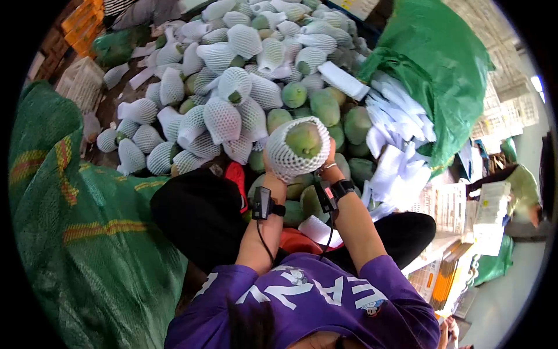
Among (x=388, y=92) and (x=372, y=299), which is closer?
(x=372, y=299)

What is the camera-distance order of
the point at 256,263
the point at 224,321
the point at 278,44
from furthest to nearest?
the point at 278,44
the point at 256,263
the point at 224,321

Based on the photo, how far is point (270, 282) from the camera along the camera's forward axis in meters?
0.240

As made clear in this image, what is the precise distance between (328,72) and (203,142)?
1.874ft

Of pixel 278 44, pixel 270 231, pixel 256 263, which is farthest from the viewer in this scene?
pixel 278 44

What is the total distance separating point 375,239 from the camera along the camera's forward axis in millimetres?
313

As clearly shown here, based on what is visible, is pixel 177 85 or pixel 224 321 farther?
pixel 177 85

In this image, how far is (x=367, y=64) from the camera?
0.545 metres

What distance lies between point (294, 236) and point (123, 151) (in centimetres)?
78.8

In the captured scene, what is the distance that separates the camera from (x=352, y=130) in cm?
65.5

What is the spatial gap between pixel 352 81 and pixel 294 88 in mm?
242

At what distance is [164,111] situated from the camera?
628 millimetres

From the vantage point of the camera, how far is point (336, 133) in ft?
2.240

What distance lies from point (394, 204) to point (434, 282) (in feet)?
2.195

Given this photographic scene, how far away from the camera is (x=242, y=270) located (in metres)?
0.280

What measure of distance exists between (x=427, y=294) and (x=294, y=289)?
1.117 meters

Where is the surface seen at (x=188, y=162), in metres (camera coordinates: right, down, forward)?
(-0.363, -0.048, 0.630)

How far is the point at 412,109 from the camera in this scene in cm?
49.8

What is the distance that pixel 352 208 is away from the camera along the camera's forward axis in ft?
1.158

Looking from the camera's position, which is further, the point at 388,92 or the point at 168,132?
the point at 168,132

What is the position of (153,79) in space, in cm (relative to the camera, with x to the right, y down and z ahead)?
(-73.9, -54.9, 71.2)

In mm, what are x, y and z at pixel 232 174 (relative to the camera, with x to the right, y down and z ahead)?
(-193, -1, 686)

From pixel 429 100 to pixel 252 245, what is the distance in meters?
0.757
